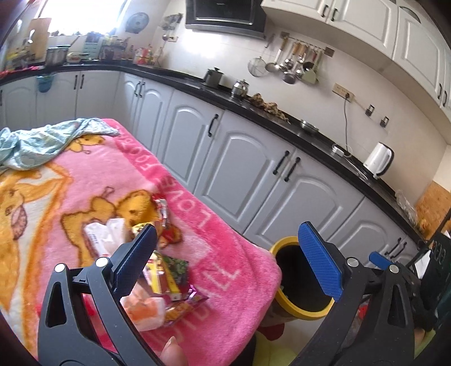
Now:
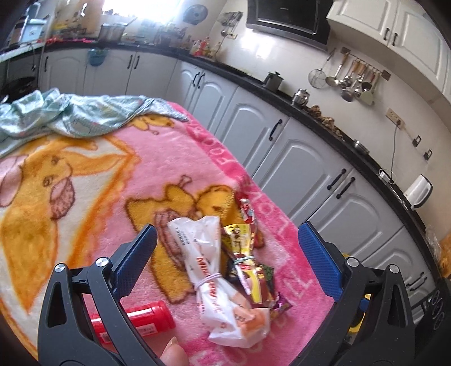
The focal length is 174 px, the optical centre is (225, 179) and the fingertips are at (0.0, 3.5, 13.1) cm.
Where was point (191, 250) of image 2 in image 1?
[99, 248]
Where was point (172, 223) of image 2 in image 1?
[86, 228]
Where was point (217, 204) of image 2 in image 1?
[133, 208]
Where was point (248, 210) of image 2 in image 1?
[162, 209]
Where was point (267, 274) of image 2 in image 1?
[179, 267]
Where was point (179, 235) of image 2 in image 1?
[91, 237]
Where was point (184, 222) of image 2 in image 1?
[95, 226]
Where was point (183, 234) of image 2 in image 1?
[93, 236]
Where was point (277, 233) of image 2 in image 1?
[198, 227]
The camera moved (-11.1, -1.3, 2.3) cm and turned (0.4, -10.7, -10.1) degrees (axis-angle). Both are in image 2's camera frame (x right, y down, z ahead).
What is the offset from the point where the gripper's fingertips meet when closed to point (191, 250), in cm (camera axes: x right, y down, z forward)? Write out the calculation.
In image 1: (99, 248)
Lens distortion: too large to triangulate
Depth by eye ≈ 18.2 cm
Right of the camera ≈ -3.9 cm
Down from the camera ≈ 8.0 cm
From the fingertips = (right, down, depth) - fingertips = (-3.9, 8.0, 18.2) - (0.0, 3.5, 13.1) = (-3.9, 4.5, 5.1) cm
Between the fingers? no
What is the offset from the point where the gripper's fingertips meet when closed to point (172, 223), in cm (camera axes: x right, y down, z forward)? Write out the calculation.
In image 1: (86, 228)
Lens distortion: too large to triangulate
Depth by eye ≈ 19.8 cm
Right of the camera ≈ -6.4 cm
Down from the camera ≈ 5.3 cm
From the fingertips = (right, down, depth) - fingertips = (-6.4, 5.3, 19.8) - (0.0, 3.5, 13.1) = (-6.4, 1.8, 6.7) cm
Between the fingers? no
